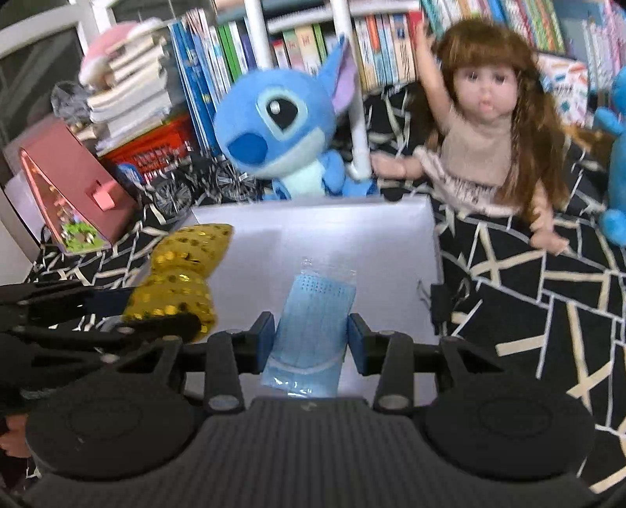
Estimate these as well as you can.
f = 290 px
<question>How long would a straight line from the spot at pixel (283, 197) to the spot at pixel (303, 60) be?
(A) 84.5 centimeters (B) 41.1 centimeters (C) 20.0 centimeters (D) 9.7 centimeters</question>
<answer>(C) 20.0 centimeters</answer>
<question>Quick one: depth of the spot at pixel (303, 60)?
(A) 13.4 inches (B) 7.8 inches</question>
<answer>(A) 13.4 inches</answer>
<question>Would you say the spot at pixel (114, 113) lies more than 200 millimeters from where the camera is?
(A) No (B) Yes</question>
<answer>(B) Yes</answer>
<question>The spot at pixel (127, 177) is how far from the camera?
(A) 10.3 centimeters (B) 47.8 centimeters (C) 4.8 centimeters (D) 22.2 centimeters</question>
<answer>(B) 47.8 centimeters</answer>
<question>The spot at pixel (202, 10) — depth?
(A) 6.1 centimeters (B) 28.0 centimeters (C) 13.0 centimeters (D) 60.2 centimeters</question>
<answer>(B) 28.0 centimeters</answer>
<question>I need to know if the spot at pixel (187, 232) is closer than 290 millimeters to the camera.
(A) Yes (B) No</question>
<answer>(A) Yes</answer>
